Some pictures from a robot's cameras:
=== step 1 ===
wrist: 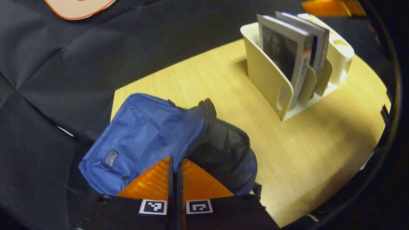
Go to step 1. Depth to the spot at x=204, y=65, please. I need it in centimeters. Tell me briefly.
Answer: Somewhere near 61.1 centimetres.
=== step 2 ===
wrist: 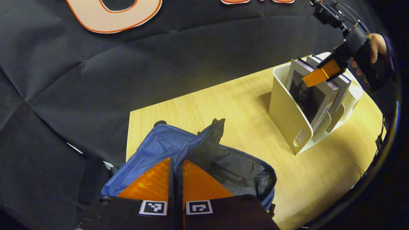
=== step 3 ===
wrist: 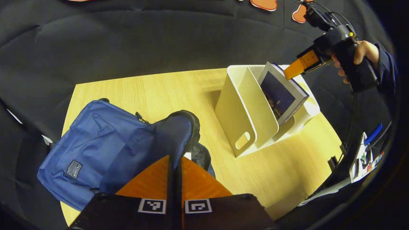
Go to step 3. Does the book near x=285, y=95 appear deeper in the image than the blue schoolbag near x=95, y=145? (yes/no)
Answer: yes
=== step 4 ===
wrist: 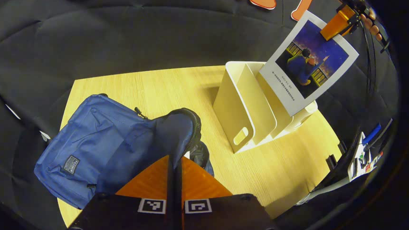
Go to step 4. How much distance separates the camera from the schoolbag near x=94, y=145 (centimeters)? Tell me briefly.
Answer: Approximately 27.9 centimetres.
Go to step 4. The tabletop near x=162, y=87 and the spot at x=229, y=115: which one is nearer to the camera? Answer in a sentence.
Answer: It looks like the spot at x=229, y=115 is nearer.
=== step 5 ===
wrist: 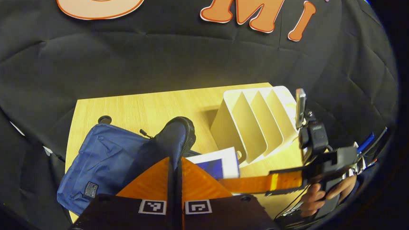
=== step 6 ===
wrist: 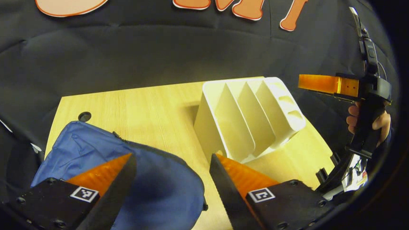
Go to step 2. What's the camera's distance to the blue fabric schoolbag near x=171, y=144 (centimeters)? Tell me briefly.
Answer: Looks like 40.7 centimetres.
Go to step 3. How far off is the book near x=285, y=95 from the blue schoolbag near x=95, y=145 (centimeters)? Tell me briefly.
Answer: Roughly 52.1 centimetres in a straight line.
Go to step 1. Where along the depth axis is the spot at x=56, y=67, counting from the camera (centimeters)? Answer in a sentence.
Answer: It's about 35.5 centimetres away.
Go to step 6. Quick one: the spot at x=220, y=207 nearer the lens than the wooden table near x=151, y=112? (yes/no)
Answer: yes
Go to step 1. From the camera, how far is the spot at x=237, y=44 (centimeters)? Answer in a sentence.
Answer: I'd say 63.6 centimetres.
